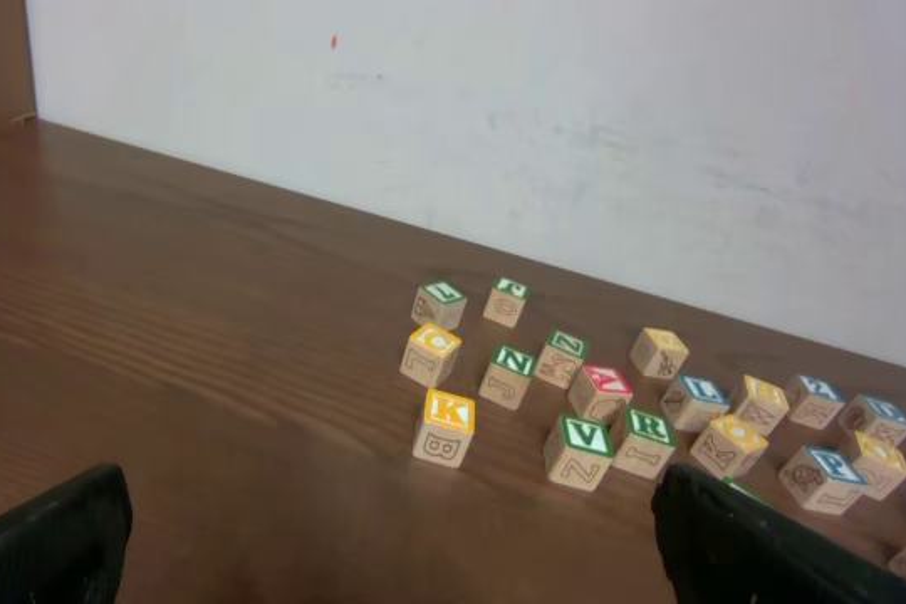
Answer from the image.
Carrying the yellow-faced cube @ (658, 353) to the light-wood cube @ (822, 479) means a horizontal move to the right in the frame.
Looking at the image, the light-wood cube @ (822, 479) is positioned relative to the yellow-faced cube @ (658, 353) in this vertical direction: down.
